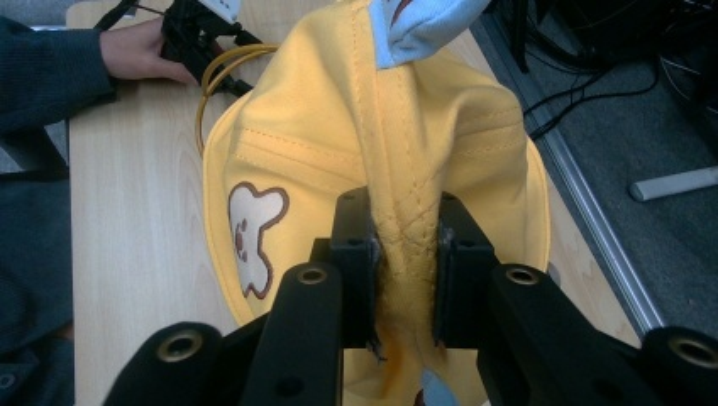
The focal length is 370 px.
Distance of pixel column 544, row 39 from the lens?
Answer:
150cm
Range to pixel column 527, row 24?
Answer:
150cm
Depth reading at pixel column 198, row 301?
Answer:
39cm
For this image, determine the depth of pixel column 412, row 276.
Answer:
9cm
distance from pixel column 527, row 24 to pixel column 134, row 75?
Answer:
154cm
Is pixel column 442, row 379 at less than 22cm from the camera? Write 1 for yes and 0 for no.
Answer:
1
